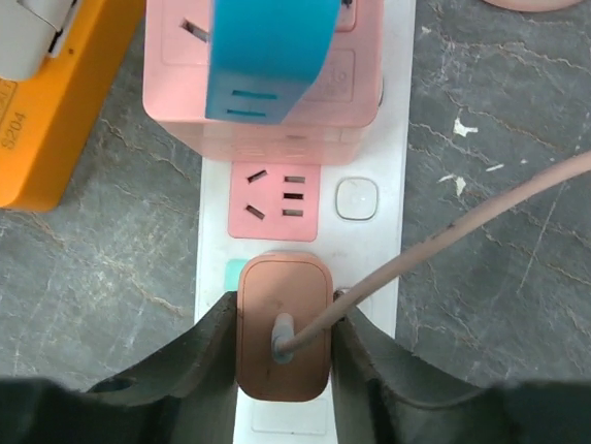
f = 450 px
### Sideways, where's the pink adapter seen at 318,138 compared to the fingertips?
right by 0.9 cm

### How far is the white adapter seen at 1,35 displaced sideways from the gripper fingers?
left by 9.5 cm

### how far is the pink adapter seen at 318,138 in front of gripper along the direction its pointing
~2.0 cm

